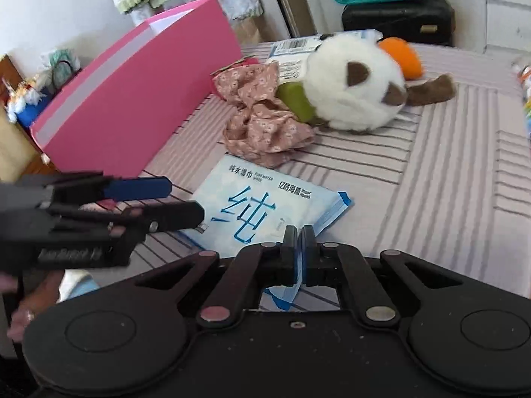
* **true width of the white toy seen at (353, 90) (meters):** 0.077
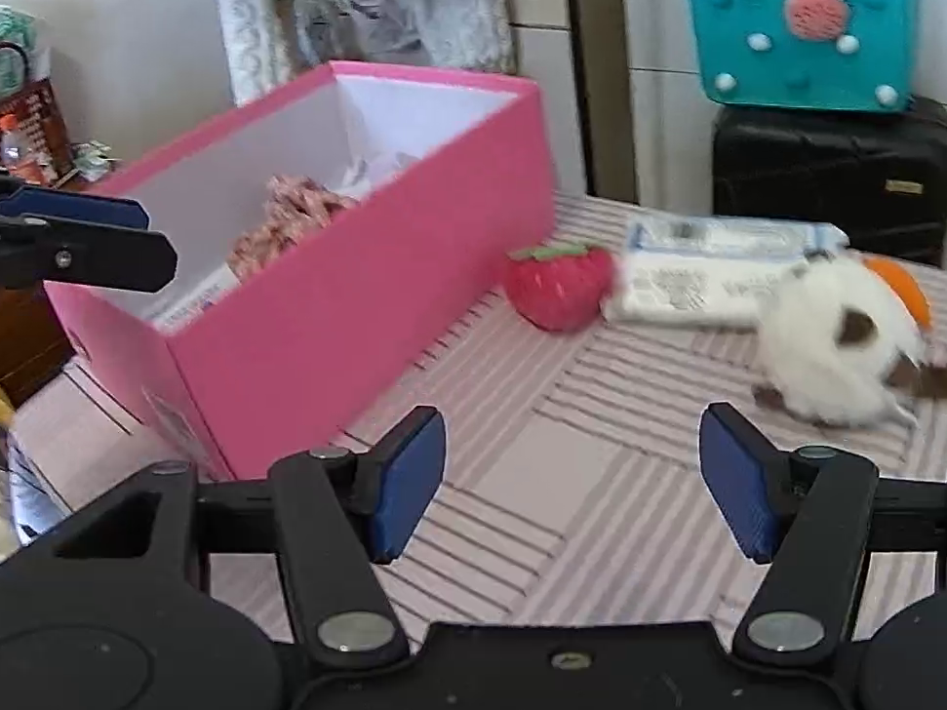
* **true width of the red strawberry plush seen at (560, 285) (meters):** 0.060
